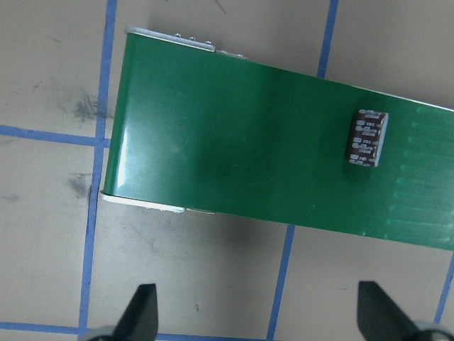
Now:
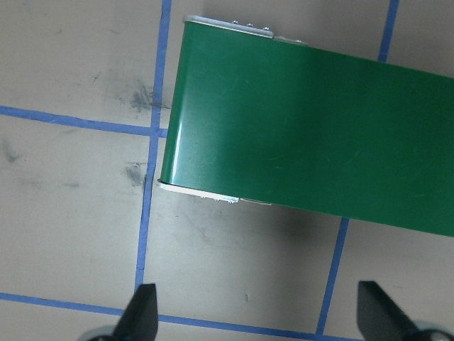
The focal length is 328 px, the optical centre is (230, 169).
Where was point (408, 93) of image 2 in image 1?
[342, 106]
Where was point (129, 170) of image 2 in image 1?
[73, 181]
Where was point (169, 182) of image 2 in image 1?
[112, 193]
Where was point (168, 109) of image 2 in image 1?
[112, 119]
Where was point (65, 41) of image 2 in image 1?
[2, 48]
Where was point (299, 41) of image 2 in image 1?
[240, 55]
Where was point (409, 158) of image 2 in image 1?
[345, 166]
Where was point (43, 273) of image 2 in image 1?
out of view
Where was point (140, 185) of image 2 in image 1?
[84, 196]
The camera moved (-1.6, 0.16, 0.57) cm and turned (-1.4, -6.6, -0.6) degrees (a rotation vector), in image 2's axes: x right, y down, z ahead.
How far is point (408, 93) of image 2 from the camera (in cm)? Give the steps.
In image 1: (342, 106)
Lens distortion: small
Without the rotation = (342, 106) rotated by (1.4, 6.6, 0.6) degrees = (388, 96)
Parallax in x = 388 - 408 = -20 px
Pixels from centre = 388 - 230 = 158 px
Depth = (focal length · move right - pixels from centre · move ahead) / parallax = (328 · (-1.6) - 158 · 0.57) / (-20) = (-524.8 - 90.06) / (-20) = -614.86 / (-20) = 30.7 cm
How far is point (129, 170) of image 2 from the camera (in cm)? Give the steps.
In image 1: (73, 181)
Lens distortion: small
Without the rotation = (73, 181) rotated by (1.4, 6.6, 0.6) degrees = (117, 171)
Parallax in x = 117 - 129 = -12 px
Pixels from centre = 117 - 230 = -113 px
Depth = (focal length · move right - pixels from centre · move ahead) / parallax = (328 · (-1.6) - (-113) · 0.57) / (-12) = (-524.8 - (-64.41)) / (-12) = -460.39 / (-12) = 38.4 cm
